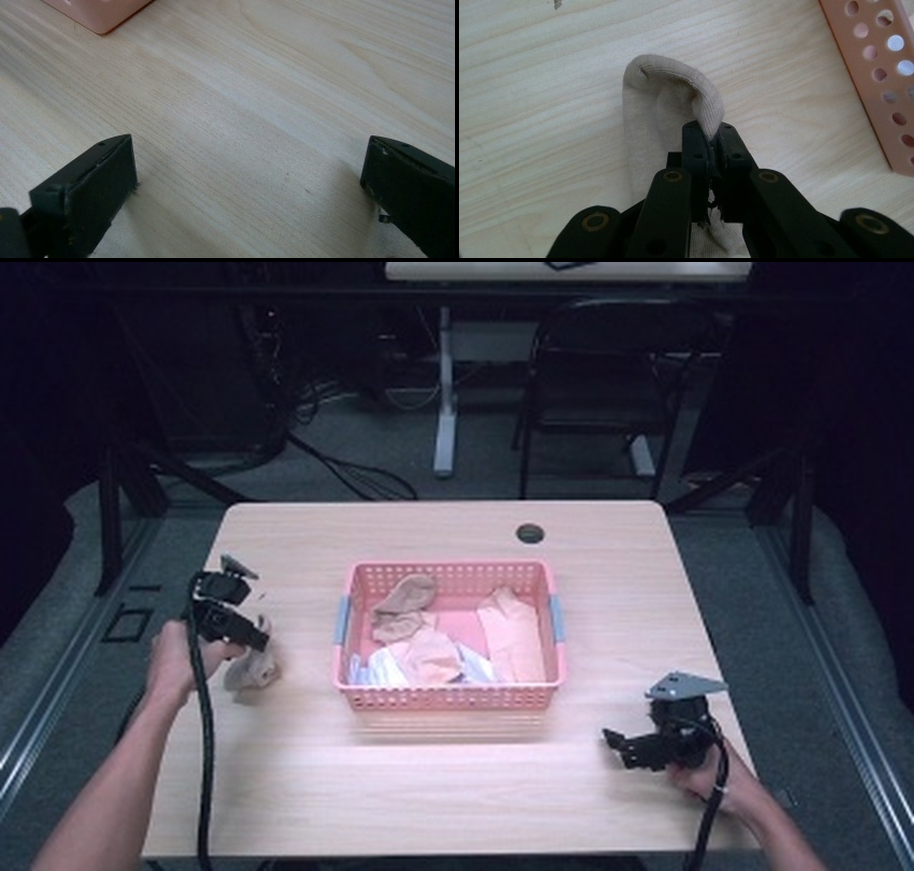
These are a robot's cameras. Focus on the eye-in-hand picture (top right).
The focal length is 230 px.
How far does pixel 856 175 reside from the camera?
0.166 meters

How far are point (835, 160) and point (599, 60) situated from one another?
0.575 feet

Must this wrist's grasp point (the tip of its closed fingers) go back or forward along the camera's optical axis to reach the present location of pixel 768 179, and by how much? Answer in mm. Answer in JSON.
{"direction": "back", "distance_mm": 38}

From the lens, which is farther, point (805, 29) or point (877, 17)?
point (805, 29)

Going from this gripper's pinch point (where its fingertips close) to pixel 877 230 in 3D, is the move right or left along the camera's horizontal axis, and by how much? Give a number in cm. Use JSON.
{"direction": "right", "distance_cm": 3.6}

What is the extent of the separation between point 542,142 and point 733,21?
14.8cm

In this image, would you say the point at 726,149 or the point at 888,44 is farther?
the point at 888,44

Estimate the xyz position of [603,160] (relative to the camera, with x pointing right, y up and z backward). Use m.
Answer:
(-0.053, -0.020, -0.148)

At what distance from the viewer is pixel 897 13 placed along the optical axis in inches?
4.78

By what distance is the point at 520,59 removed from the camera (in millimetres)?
145

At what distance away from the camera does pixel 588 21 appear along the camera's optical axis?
150 millimetres

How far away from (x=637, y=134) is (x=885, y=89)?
0.156 meters

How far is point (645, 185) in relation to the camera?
138 mm

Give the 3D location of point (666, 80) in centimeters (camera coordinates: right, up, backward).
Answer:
(-1.1, 2.6, -12.4)

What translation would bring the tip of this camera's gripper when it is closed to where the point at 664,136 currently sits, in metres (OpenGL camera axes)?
(-0.023, 0.003, -0.028)

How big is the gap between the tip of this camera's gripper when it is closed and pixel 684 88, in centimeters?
3.3

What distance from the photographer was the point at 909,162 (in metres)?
0.150

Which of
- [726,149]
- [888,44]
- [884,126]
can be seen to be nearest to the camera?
[726,149]

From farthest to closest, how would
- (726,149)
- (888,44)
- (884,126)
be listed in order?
1. (884,126)
2. (888,44)
3. (726,149)

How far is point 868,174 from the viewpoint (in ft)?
0.548

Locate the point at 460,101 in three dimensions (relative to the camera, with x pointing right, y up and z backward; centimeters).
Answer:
(-13.7, 1.7, -14.1)

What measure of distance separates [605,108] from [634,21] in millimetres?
60

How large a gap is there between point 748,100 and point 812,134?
0.172 feet

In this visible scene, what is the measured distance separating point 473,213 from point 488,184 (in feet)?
0.061

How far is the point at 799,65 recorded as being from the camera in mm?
164

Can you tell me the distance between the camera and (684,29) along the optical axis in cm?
15.6
